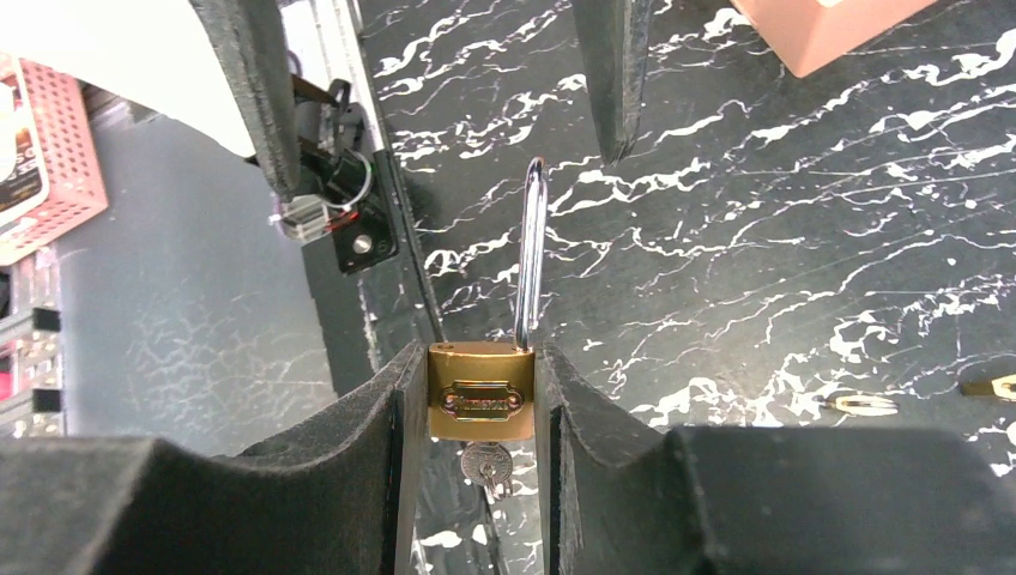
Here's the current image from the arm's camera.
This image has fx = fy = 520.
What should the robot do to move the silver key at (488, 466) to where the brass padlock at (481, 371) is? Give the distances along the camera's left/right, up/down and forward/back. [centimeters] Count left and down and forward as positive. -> 0.1, -3.0, -1.2
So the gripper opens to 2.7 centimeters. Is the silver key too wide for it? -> No
